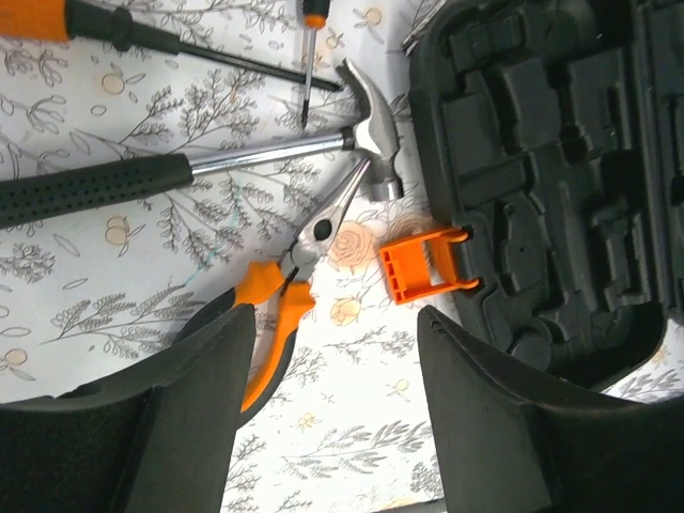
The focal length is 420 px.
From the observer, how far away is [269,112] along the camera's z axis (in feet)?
0.69

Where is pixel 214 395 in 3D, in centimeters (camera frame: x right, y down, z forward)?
(-3.3, 3.4, 10.4)

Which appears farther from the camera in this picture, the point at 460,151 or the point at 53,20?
the point at 460,151

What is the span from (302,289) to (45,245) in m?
0.12

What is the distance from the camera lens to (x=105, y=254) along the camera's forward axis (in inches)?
7.80

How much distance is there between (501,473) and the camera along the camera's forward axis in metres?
0.07

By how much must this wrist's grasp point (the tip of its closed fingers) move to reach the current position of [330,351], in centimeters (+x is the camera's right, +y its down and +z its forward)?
(-0.4, 3.4, 9.6)

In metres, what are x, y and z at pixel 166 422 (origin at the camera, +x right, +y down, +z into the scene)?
(-0.033, 0.030, 0.076)

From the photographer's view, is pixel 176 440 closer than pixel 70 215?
Yes

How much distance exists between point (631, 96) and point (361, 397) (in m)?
0.24

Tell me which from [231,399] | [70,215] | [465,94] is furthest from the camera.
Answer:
[465,94]

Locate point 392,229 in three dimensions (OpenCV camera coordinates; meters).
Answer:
(0.028, -0.019, 0.244)

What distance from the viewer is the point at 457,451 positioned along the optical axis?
0.328 ft

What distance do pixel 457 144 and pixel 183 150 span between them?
0.455 ft

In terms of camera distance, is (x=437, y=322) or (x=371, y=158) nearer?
(x=437, y=322)

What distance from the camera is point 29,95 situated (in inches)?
7.01

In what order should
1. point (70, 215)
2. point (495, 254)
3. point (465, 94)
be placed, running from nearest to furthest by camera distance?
point (70, 215) < point (465, 94) < point (495, 254)

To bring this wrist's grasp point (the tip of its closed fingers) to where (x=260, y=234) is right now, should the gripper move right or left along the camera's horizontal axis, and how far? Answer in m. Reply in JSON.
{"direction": "left", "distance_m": 0.041}

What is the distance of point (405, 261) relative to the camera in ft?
0.79

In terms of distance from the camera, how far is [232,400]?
0.12m

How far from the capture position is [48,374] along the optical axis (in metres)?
0.20

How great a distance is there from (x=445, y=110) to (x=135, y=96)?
14.9 centimetres

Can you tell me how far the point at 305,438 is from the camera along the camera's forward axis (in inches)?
9.81

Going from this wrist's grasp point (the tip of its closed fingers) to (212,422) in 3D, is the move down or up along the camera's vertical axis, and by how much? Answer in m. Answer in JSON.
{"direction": "down", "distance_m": 0.021}

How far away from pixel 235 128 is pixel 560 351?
10.03 inches

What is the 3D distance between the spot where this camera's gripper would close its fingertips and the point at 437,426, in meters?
0.05

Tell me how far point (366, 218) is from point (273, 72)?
90 mm
